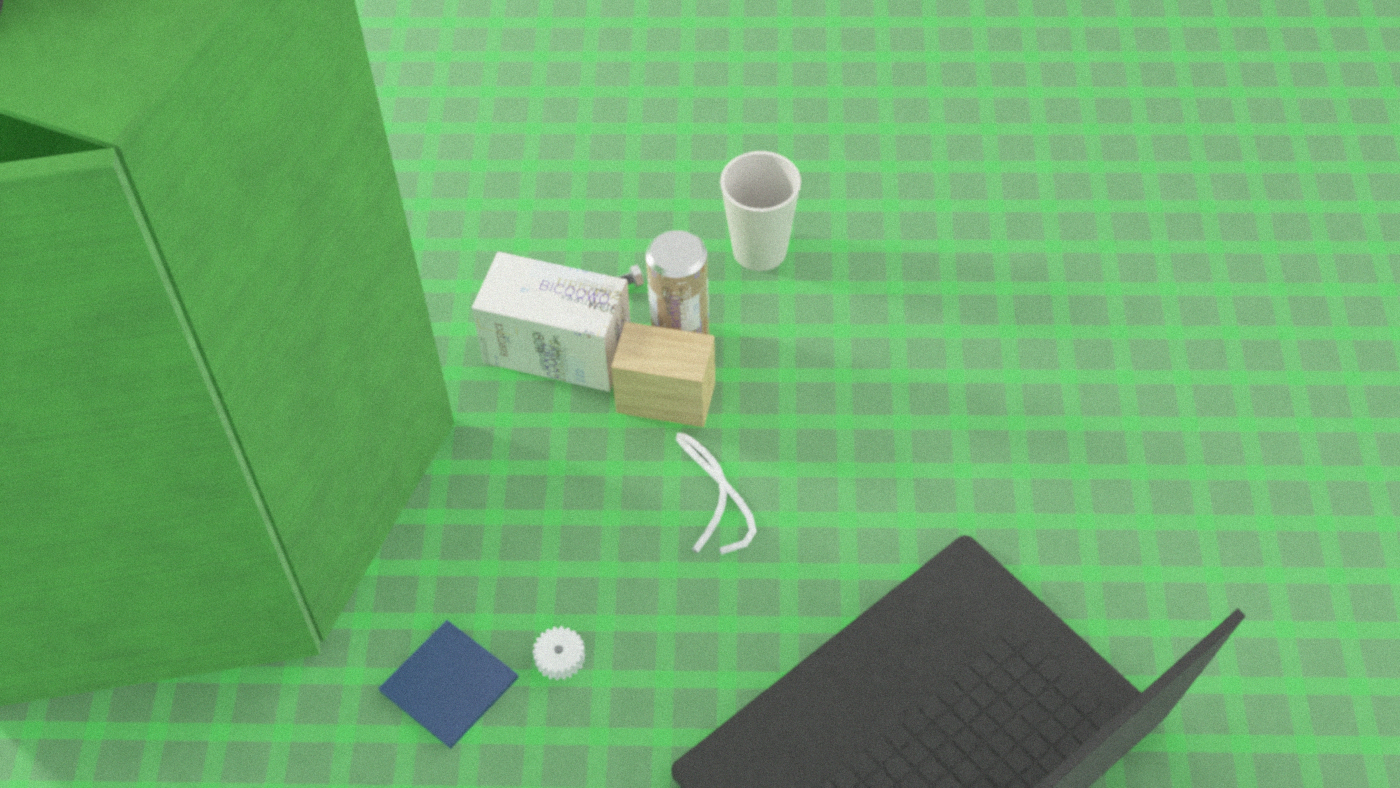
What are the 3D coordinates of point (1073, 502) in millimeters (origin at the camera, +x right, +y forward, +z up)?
(324, 1572, -94)

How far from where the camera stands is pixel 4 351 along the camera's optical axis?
3.682ft

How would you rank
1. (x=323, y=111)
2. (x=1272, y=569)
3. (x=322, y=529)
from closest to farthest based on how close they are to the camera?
(x=323, y=111) → (x=322, y=529) → (x=1272, y=569)

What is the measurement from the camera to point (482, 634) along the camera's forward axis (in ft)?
4.954

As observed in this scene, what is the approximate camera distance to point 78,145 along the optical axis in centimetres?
142.5

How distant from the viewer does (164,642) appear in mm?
1440

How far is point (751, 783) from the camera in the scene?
141.7 centimetres

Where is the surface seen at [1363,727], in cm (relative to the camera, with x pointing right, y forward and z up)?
(52.9, 144.6, -26.6)

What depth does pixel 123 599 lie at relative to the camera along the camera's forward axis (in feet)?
4.522

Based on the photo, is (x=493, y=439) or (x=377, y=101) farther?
(x=493, y=439)

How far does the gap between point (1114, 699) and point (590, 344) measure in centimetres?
53.6

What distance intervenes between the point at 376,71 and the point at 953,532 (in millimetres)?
792

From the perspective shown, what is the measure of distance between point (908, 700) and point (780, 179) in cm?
51.5

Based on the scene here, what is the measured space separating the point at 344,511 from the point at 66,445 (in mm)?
295

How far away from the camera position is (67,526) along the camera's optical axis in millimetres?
1287

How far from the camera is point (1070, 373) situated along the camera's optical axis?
1.650 metres

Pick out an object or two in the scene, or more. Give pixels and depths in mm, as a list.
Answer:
- box (551, 320): 1593 mm

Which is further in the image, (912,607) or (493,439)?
(493,439)
